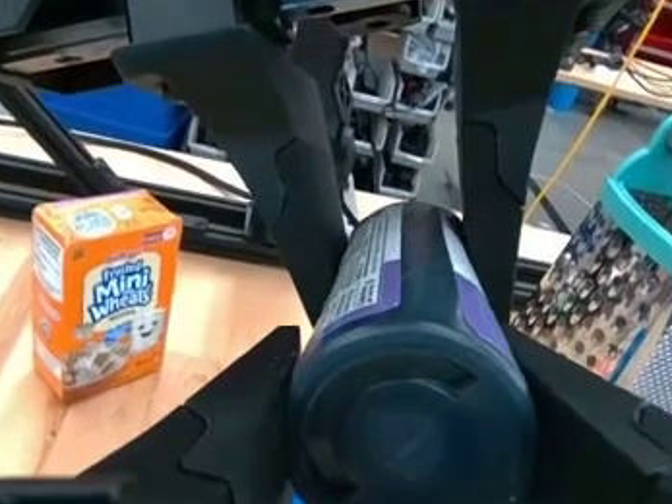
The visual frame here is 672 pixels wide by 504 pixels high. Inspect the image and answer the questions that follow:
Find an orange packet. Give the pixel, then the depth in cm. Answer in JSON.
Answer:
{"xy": [107, 287], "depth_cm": 36.0}

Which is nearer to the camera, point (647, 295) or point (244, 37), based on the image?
point (244, 37)

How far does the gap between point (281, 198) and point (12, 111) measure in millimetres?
422

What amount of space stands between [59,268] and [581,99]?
415.2 centimetres

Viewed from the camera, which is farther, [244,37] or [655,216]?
[655,216]

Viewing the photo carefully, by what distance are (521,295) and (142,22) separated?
1.798ft

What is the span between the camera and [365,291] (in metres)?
0.097

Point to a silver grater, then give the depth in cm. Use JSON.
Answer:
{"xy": [665, 287], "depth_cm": 37.3}

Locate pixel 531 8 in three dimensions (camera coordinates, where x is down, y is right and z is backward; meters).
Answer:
(-0.044, 0.035, -0.112)

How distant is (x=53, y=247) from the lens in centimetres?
33.3

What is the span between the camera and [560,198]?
3.136 metres

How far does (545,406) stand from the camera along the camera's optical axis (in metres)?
0.078

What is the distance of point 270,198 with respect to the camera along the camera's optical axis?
0.132 m

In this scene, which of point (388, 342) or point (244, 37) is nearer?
point (388, 342)

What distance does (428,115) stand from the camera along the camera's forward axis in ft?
7.217

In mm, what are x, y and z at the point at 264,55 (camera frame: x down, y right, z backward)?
(-39, -14, -122)

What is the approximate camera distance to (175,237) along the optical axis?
0.375m

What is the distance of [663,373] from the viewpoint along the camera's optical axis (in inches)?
15.37

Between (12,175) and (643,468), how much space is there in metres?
0.580
